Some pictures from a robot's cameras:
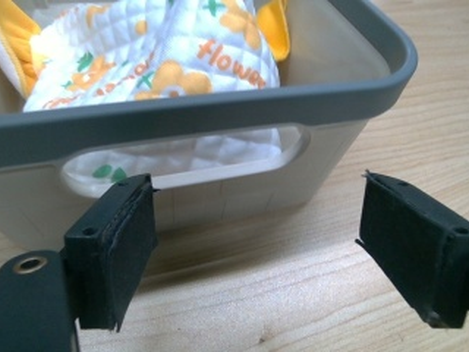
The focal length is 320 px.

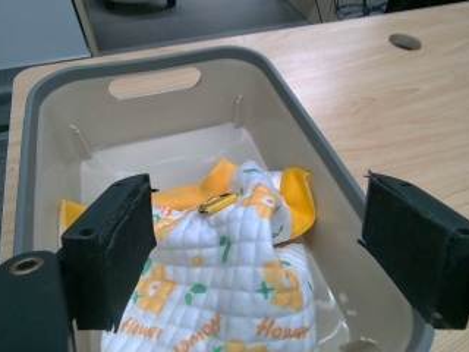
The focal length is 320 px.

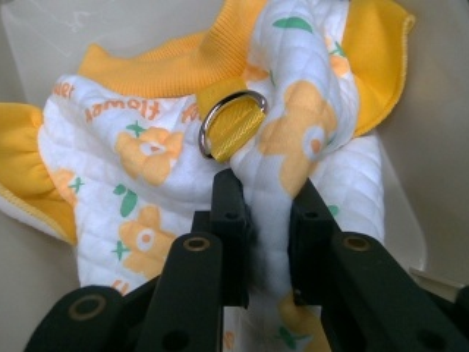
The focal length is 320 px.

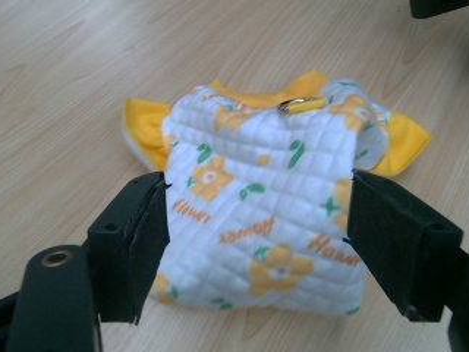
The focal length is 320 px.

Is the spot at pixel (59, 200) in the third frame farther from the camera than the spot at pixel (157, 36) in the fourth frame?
Nope.
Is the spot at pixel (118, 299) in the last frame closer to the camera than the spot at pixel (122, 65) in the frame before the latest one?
Yep.
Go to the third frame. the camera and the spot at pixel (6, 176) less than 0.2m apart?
Yep.
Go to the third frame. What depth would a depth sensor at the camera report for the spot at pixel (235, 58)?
~0.109m.
